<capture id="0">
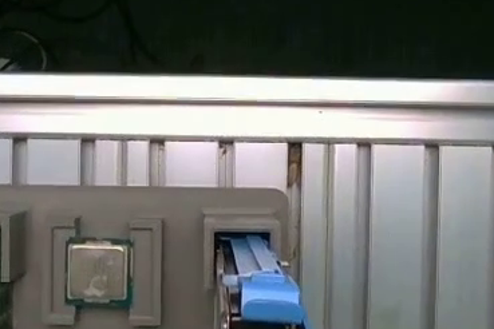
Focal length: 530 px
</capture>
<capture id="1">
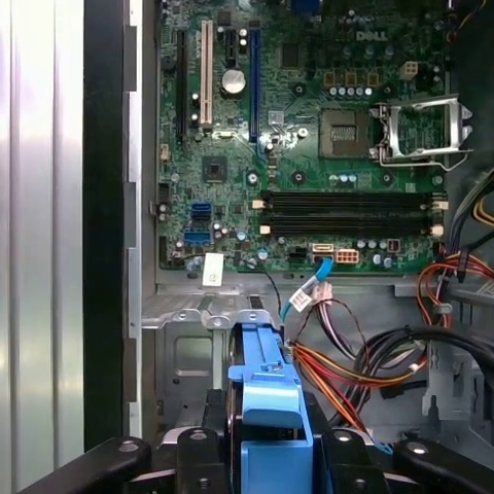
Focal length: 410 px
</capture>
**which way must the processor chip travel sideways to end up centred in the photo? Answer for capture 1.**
left

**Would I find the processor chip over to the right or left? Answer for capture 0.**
left

